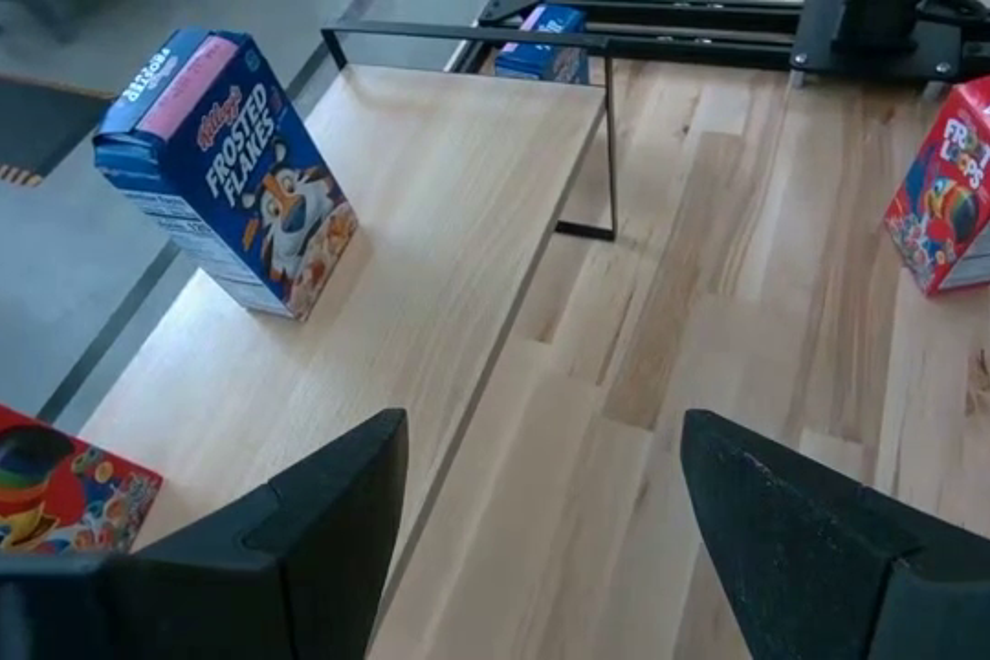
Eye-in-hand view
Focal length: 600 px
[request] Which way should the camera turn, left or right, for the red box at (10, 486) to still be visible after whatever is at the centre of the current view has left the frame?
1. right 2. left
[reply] 2. left
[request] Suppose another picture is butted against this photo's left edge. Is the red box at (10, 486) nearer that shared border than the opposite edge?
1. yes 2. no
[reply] 1. yes
